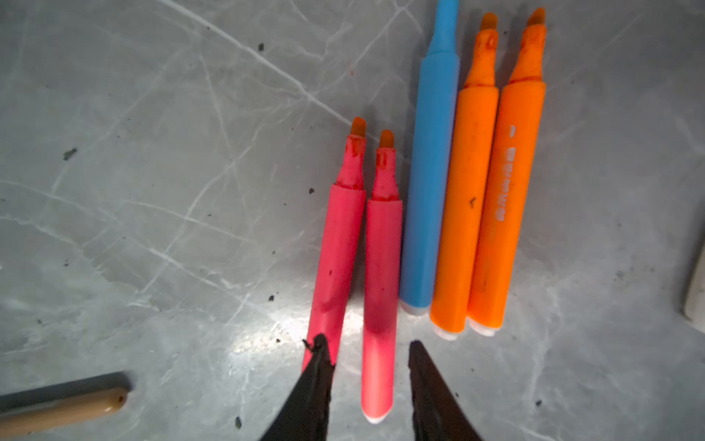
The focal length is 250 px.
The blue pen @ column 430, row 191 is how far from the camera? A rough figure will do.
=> 99 mm.
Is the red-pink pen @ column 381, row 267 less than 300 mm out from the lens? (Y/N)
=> Y.
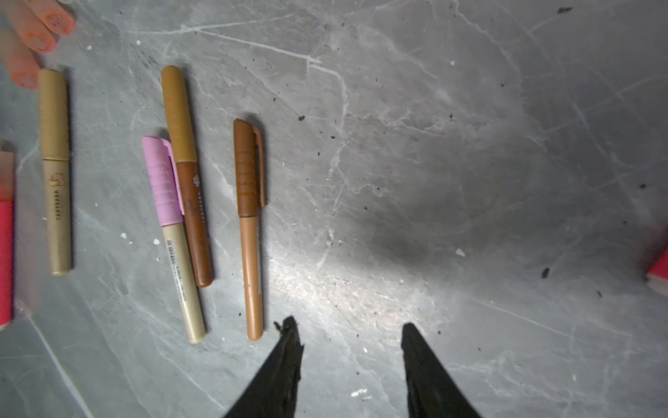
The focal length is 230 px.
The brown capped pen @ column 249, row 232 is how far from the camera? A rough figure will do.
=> 151 mm.
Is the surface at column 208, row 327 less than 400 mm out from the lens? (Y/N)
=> Y.
